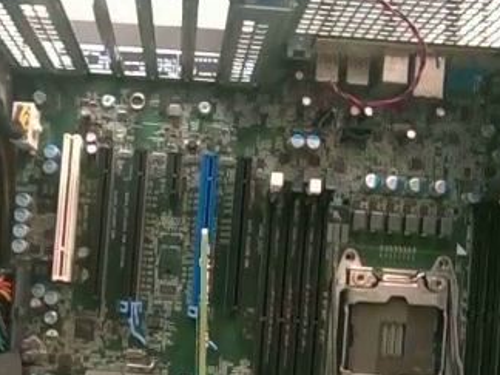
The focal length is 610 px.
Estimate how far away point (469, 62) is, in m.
0.343
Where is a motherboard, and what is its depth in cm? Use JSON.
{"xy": [332, 206], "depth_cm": 36.4}
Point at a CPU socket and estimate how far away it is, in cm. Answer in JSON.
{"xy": [394, 329], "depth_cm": 36.0}
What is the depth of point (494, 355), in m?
0.358
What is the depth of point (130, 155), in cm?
36.6
